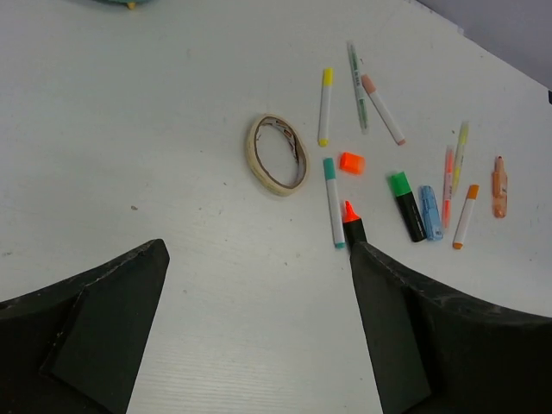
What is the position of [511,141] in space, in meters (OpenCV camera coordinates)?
(0.464, -0.131, 0.640)

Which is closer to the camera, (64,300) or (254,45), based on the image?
(64,300)

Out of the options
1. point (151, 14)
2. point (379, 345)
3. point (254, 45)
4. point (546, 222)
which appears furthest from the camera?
point (546, 222)

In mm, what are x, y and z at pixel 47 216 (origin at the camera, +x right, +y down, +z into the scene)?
(-221, 6, 333)

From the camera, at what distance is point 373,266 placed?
11.8 centimetres

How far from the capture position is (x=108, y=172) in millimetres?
362

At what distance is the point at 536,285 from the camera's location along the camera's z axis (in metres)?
0.589

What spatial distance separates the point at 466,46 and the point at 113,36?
62.5 cm

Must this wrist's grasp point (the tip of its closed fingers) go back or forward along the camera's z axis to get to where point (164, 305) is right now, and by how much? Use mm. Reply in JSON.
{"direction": "forward", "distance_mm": 208}

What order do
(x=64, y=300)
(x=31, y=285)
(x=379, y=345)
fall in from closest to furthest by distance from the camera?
(x=64, y=300)
(x=379, y=345)
(x=31, y=285)

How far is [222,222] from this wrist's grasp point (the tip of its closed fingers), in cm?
25.4

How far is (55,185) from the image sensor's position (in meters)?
0.341

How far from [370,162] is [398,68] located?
18.8 cm

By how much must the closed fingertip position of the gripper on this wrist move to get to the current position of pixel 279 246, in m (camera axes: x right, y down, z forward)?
(0.017, 0.028, 0.270)

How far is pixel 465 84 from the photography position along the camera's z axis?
0.621 meters

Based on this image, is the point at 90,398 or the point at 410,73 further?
the point at 410,73

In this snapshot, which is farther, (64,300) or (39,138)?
(39,138)

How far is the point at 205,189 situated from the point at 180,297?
0.125 metres

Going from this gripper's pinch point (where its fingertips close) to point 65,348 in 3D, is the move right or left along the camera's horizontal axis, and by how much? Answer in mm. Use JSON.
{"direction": "left", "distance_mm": 43}

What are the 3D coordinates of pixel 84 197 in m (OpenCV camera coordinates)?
(-0.192, -0.013, 0.348)

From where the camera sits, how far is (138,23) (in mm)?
406

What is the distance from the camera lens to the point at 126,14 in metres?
0.402

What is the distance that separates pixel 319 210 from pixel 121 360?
364 mm

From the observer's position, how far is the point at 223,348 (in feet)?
1.219

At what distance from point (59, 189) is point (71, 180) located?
14mm

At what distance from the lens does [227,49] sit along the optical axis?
445 millimetres

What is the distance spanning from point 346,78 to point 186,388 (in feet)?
1.528
